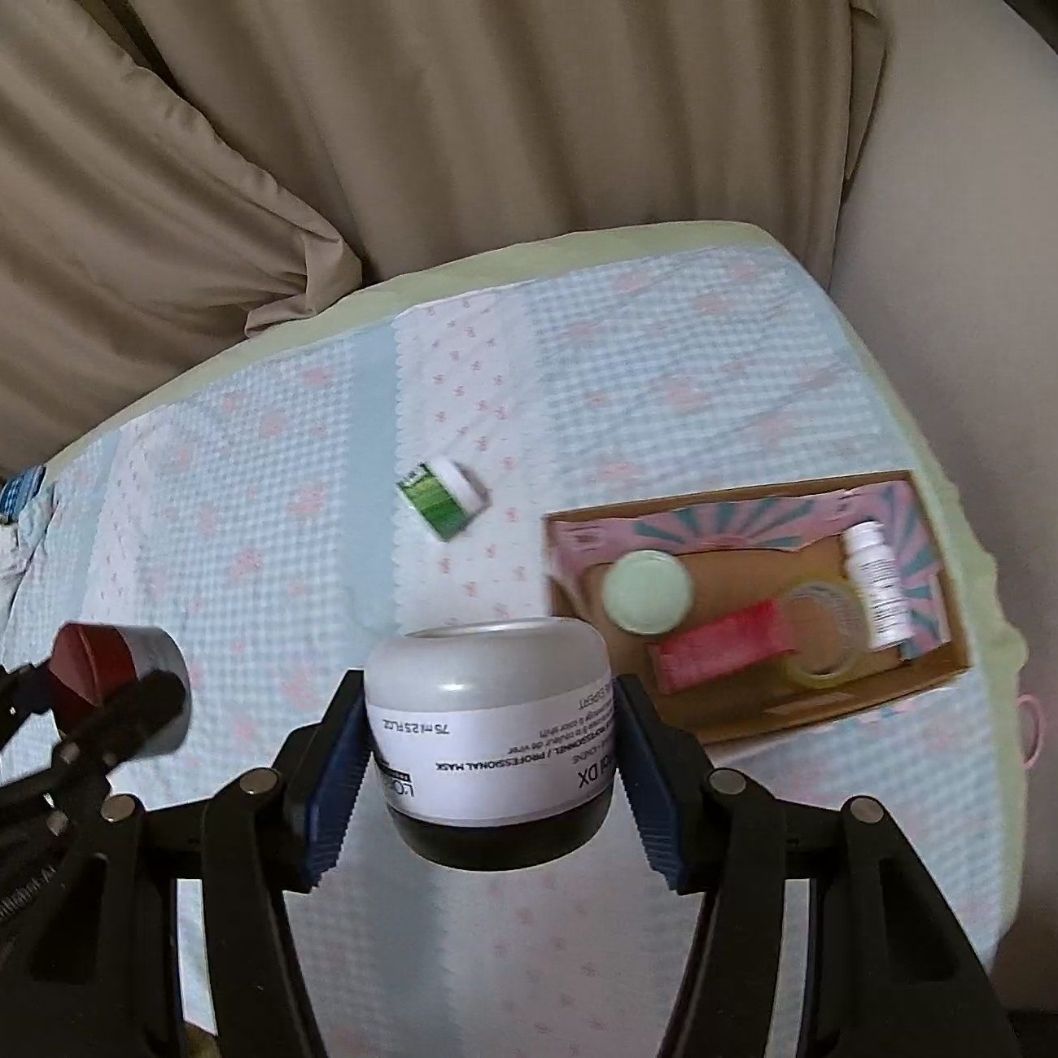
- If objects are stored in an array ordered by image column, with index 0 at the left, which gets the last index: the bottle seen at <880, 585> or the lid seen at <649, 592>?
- the bottle
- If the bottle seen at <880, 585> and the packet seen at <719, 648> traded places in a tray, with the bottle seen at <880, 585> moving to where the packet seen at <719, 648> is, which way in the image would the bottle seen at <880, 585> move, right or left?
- left
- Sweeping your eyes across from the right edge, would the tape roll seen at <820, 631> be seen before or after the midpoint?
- before
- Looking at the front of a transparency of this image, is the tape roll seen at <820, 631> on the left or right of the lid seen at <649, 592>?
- right
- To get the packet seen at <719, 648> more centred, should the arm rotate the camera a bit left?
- no
